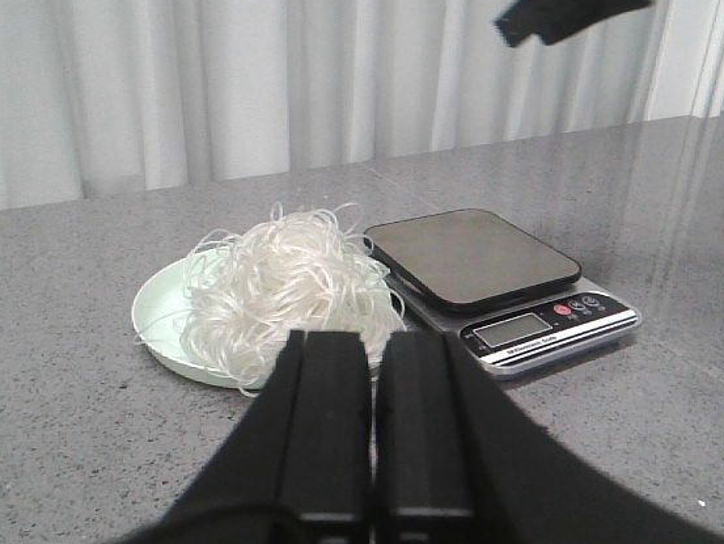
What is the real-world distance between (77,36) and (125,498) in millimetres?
489

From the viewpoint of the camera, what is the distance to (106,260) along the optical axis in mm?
567

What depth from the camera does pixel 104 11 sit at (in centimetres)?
63.4

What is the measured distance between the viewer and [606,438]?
38.3cm

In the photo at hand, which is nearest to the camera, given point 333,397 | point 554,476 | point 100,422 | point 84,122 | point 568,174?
point 554,476

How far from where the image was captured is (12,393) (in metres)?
0.406

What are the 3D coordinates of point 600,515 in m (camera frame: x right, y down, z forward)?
(0.024, 0.024, 0.066)

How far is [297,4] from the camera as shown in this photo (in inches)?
28.69

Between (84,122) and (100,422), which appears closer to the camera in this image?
(100,422)

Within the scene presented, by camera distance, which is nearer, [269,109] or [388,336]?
[388,336]

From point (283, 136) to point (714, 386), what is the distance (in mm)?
530

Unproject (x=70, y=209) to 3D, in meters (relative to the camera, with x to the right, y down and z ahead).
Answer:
(-0.298, -0.065, 0.664)

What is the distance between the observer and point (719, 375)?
0.441m

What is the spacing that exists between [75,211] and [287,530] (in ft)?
2.152

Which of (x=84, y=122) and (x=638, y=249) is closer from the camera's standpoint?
(x=638, y=249)

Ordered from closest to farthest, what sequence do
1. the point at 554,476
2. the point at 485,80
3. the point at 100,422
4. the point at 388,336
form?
1. the point at 554,476
2. the point at 100,422
3. the point at 388,336
4. the point at 485,80

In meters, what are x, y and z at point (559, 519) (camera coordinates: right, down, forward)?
(0.019, 0.024, 0.065)

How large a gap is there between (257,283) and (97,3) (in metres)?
0.406

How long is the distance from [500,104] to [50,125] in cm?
60.5

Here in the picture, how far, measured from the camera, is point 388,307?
0.438m

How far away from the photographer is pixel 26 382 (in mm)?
416

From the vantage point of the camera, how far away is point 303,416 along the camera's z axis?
9.0 cm
